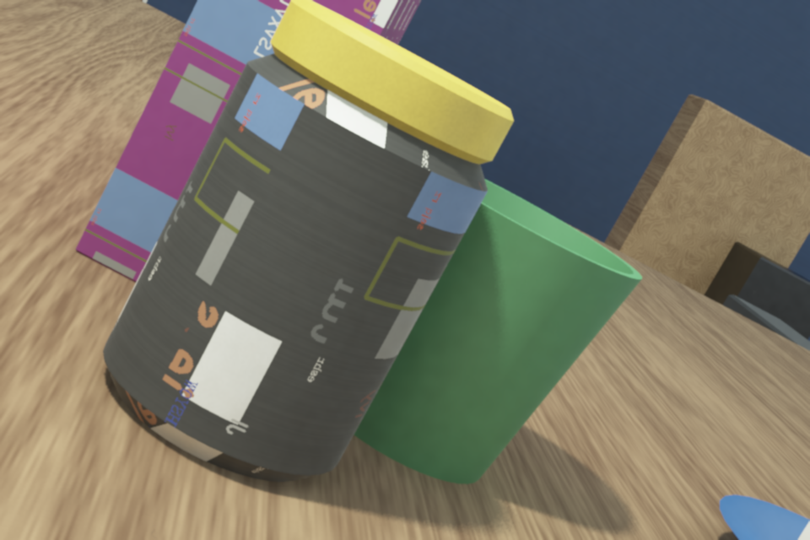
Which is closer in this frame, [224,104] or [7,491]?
[7,491]

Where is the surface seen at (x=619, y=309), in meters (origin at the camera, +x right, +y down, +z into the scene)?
(0.161, 0.029, 0.963)

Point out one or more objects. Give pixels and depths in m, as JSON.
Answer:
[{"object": "cup", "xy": [494, 338], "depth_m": 0.362}]

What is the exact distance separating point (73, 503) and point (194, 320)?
58mm

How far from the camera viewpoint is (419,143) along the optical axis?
11.49 inches

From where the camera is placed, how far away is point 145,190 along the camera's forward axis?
0.40m

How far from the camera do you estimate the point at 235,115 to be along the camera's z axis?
301 mm

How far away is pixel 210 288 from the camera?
11.63 inches

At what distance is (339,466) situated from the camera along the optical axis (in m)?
0.35

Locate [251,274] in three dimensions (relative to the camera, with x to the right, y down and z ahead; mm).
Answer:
(-35, 1, 292)

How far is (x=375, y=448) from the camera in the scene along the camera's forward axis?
1.237 feet

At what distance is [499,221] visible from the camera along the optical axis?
352mm

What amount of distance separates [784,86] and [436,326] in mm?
3040

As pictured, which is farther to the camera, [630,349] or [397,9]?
[630,349]

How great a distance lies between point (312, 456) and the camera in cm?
31.1

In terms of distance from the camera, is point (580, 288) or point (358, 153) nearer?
point (358, 153)

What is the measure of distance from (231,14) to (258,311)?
0.14m

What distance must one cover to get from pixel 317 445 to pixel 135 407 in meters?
0.04
